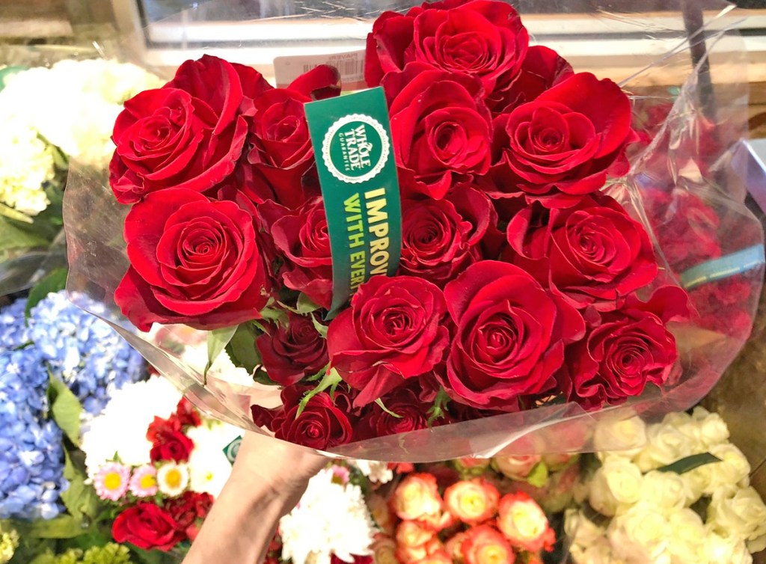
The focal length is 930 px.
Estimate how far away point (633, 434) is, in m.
0.64
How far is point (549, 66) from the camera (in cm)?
58.3
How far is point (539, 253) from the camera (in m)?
0.54
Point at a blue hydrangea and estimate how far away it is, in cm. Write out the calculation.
Position in the image: (82, 351)
Opposite edges: (36, 305), (122, 386)
Apparent size = sqrt((122 - 36)^2 + (386 - 305)^2) = 118 px
Actual size: about 10.5 cm
Distance from the camera = focal length * actual size / apparent size = 930 * 10.5 / 118 = 82.8 cm
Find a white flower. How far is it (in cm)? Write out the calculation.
Position in the image: (128, 423)
Opposite edges: (87, 467), (168, 381)
Apparent size = sqrt((168 - 87)^2 + (467 - 381)^2) = 118 px
Actual size: about 10.4 cm
Distance from the camera = focal length * actual size / apparent size = 930 * 10.4 / 118 = 82.0 cm
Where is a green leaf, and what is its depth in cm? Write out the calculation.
Position in the image: (65, 408)
Opposite edges: (52, 375), (78, 445)
Apparent size = sqrt((78 - 52)^2 + (445 - 375)^2) = 75 px
Actual size: about 6.6 cm
Distance from the camera = focal length * actual size / apparent size = 930 * 6.6 / 75 = 81.8 cm
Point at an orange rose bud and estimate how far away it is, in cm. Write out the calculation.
Position in the image: (524, 523)
Opposite edges: (503, 497), (548, 550)
Apparent size = sqrt((548 - 503)^2 + (550 - 497)^2) = 70 px
Actual size: about 6.0 cm
Distance from the camera = focal length * actual size / apparent size = 930 * 6.0 / 70 = 79.7 cm
